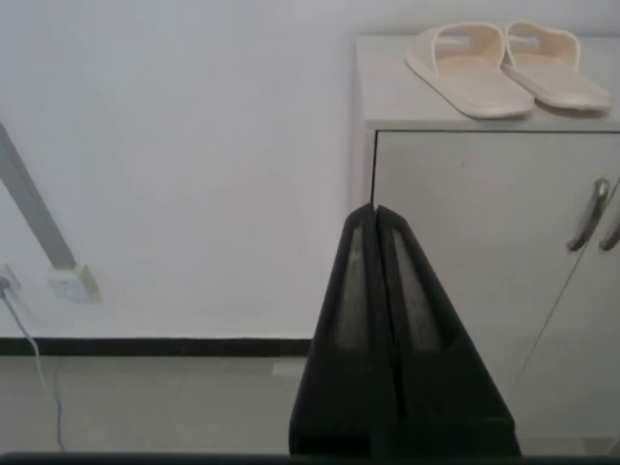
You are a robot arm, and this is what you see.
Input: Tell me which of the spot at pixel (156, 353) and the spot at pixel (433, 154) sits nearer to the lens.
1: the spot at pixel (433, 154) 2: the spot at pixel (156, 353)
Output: 1
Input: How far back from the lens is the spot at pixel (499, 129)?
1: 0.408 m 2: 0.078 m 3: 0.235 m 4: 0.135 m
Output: 1
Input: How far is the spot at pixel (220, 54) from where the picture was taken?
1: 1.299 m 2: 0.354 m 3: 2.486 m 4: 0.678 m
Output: 4
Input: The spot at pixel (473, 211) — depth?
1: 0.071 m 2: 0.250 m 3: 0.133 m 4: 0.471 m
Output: 4
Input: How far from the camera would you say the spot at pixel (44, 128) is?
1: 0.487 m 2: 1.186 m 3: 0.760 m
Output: 3
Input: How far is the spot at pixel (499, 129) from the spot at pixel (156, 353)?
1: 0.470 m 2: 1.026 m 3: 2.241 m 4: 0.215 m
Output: 2
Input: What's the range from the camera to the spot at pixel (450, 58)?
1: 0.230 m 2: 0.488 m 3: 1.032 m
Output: 2
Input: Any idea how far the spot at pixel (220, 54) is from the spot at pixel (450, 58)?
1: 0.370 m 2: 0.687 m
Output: 1
